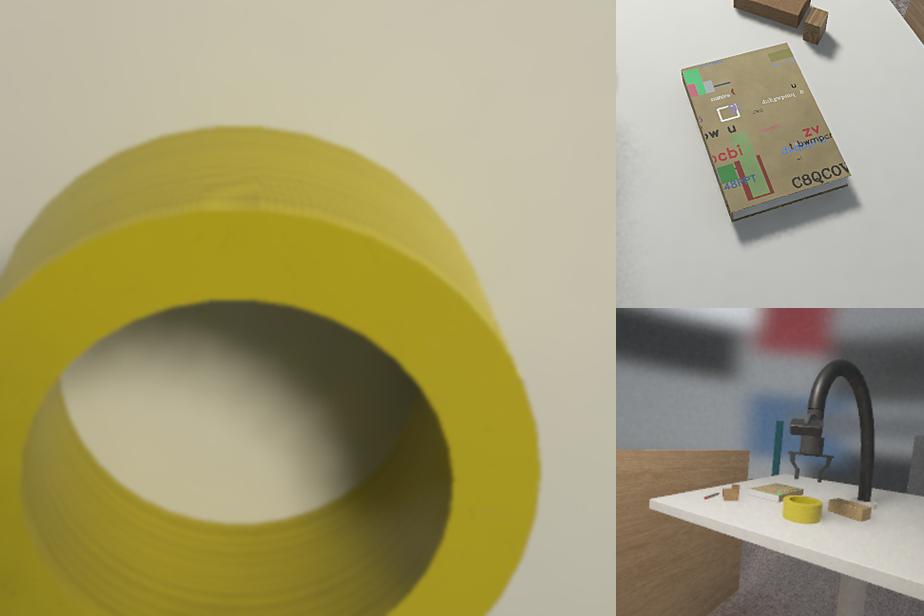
Roughly how far is point (408, 111) from point (76, 448) in the actual scene?
=> 98 mm
Calculate the distance from point (11, 552) to point (469, 392).
=> 86 mm
Is point (76, 448) farther from the camera than point (199, 279)? Write 1 for yes and 0 for no.
=> 1
How far does point (11, 552) lie from the point of view of this shot?
=> 211 mm
depth from camera for point (386, 11)
=> 223 mm
Tell me the distance from the camera to point (534, 507).
=> 211 mm
how far away is point (408, 111) from the camera in this shot
=> 231 mm
